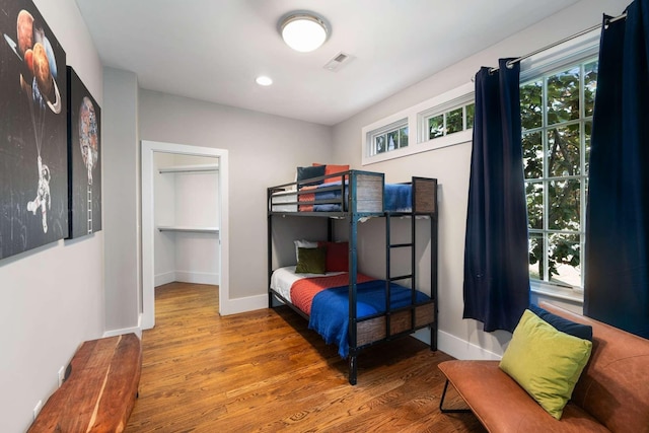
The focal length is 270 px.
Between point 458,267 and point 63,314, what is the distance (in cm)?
281

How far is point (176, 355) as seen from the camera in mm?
2459

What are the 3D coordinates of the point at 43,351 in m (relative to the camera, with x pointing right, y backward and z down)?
(-1.27, -1.21, 0.61)

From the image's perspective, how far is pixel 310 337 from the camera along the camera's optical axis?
2.86m

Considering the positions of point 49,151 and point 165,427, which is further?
point 165,427

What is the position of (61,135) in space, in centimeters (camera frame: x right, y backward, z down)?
(-136, -138, -42)

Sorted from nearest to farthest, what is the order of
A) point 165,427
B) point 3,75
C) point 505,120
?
point 3,75 → point 165,427 → point 505,120

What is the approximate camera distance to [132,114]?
2.64 meters

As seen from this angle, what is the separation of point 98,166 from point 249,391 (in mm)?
2180

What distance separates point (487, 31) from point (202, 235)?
4859 mm

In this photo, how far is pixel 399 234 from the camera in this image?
9.71ft

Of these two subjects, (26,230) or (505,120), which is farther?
(505,120)

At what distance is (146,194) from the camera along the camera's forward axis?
2.98 meters

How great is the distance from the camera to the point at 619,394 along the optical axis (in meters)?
1.17

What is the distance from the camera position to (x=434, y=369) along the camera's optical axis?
7.42 feet

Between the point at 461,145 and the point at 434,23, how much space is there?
0.97 metres

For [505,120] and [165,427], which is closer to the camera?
[165,427]

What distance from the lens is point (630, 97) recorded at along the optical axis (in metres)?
1.38

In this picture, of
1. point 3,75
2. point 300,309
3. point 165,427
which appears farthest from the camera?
point 300,309

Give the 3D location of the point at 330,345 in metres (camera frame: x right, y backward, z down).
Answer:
(0.06, -2.67, 1.29)

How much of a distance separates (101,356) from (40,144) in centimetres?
124

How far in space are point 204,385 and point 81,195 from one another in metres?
1.61

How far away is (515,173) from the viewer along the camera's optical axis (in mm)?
1892
